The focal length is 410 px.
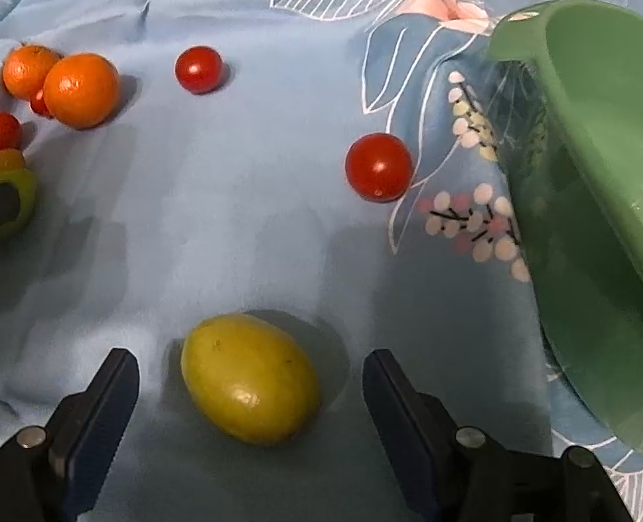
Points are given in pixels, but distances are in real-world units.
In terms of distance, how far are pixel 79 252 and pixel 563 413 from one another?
20.3 centimetres

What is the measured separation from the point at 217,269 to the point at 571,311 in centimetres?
12.3

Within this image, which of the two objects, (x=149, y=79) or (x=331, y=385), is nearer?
(x=331, y=385)

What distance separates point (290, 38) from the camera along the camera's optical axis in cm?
21.6

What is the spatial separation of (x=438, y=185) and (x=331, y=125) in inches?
2.57

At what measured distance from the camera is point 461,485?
67 millimetres

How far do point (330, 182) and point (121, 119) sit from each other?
12.2 centimetres

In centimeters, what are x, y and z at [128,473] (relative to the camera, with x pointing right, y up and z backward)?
(-6.3, -7.4, -11.4)

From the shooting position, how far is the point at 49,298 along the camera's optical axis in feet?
0.475

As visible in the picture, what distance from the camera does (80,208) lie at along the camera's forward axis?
0.167 metres

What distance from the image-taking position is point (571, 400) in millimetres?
115

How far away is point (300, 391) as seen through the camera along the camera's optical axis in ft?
0.350

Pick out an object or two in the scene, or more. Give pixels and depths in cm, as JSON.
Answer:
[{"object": "red tomato", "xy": [377, 167], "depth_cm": 15.1}, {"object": "yellow lemon", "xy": [250, 379], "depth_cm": 10.4}]

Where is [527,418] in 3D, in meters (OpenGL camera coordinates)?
(0.060, -0.044, -0.099)

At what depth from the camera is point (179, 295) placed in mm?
147

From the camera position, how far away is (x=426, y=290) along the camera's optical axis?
5.59 inches

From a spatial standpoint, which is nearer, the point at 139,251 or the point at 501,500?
the point at 501,500

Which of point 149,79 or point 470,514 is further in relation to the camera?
point 149,79
